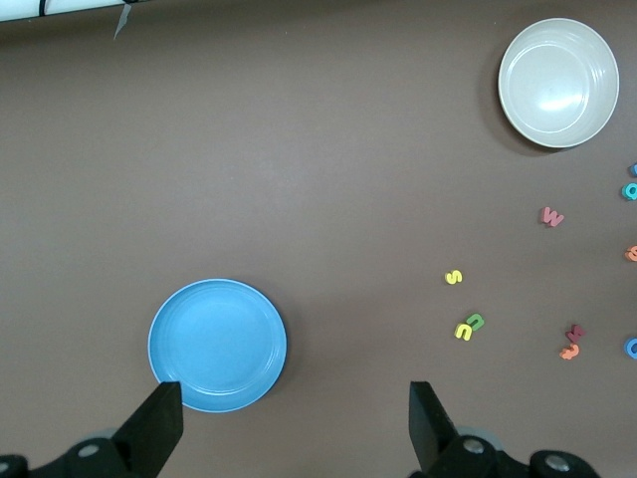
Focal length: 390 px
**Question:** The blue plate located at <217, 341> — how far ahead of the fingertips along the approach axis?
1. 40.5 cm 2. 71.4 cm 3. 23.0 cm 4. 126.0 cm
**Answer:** 1. 40.5 cm

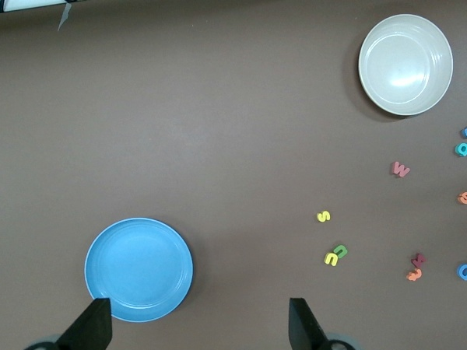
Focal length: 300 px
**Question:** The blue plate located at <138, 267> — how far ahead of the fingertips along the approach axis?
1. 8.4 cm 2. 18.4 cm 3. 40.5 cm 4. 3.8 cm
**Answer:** 3. 40.5 cm

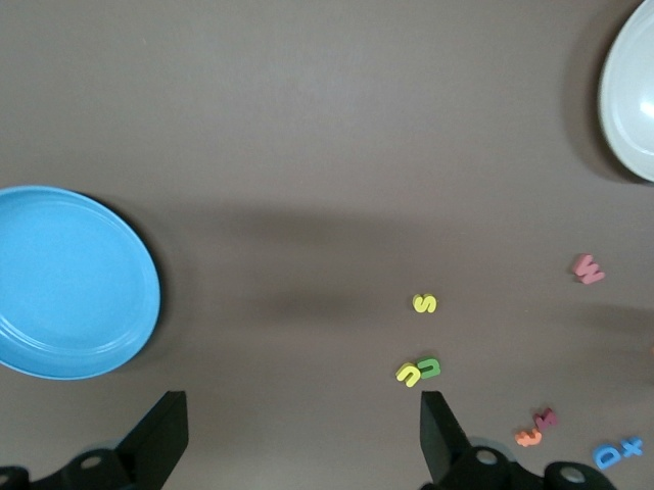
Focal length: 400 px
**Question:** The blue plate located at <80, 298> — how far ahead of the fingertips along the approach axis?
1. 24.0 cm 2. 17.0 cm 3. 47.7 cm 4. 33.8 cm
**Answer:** 1. 24.0 cm

